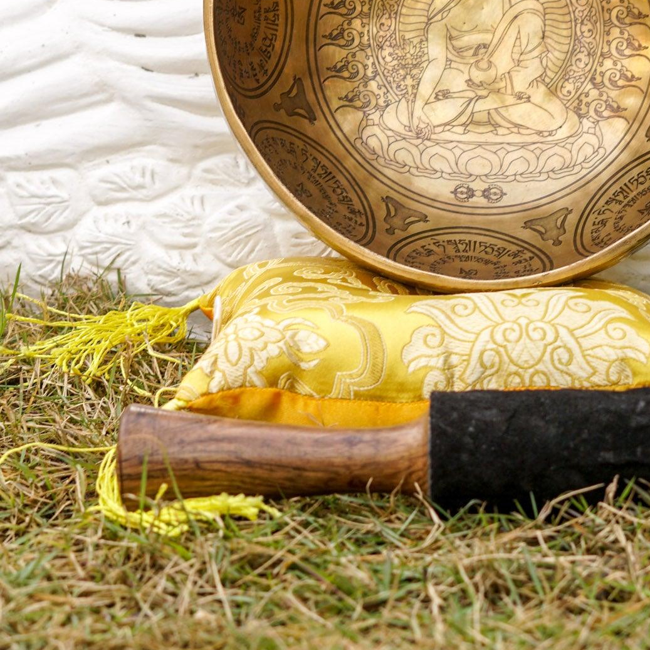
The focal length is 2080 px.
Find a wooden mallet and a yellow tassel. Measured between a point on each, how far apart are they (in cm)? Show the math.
Wooden mallet: pixel (420, 450), depth ≈ 71.5 cm
Yellow tassel: pixel (169, 510), depth ≈ 71.1 cm
Gap across the image ≈ 8.8 cm
Depth gap = 71.5 − 71.1 = 0.4 cm
Total distance = √(gap across the image² + depth gap²) = √(8.8² + 0.4²) = 8.8 cm
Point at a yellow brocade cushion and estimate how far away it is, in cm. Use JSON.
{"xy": [417, 343], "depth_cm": 75.9}
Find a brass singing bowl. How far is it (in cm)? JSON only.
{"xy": [481, 12], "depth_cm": 85.2}
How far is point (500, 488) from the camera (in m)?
0.711
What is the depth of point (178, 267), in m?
0.847
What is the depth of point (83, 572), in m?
0.696
